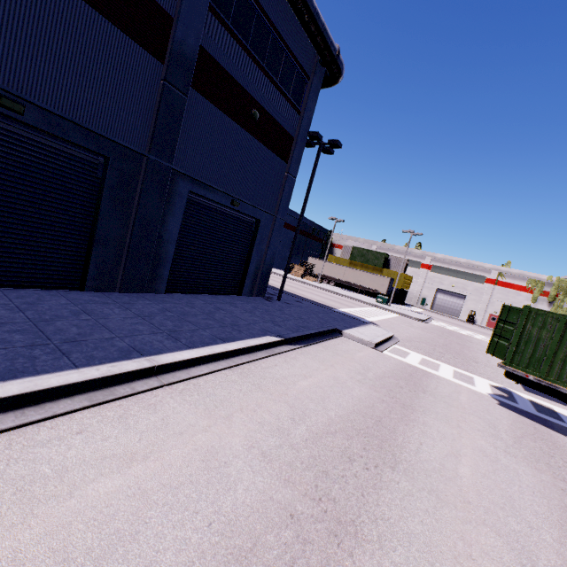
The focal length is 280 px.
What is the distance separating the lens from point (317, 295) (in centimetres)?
2914

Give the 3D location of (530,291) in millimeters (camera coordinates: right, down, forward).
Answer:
(41721, 1423, 47938)

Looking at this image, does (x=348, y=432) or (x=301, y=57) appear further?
(x=301, y=57)

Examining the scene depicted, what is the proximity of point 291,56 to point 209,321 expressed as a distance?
13.7 m

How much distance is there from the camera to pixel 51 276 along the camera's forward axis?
8.87m

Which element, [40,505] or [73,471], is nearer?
[40,505]

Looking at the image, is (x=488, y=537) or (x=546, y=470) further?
(x=546, y=470)

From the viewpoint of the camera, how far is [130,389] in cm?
515

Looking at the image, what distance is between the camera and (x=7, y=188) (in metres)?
7.53

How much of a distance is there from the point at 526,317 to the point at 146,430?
1146 centimetres

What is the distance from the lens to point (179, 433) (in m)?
4.48

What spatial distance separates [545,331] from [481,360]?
10.4 metres

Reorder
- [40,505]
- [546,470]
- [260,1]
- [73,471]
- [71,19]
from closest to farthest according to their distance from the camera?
[40,505] → [73,471] → [546,470] → [71,19] → [260,1]

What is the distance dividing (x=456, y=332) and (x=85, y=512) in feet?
111

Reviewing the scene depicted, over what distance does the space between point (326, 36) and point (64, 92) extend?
12.3 metres

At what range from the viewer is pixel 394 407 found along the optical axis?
7.62m

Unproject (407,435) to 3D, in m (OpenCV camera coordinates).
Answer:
(2.76, 3.39, 6.33)

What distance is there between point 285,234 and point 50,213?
44.6m

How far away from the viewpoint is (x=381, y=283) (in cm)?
4597

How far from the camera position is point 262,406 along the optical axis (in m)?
5.91

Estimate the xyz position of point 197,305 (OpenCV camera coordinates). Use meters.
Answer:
(-3.48, 0.88, 11.43)

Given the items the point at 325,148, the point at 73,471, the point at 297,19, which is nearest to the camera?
the point at 73,471

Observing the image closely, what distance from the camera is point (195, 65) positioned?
10.2 m
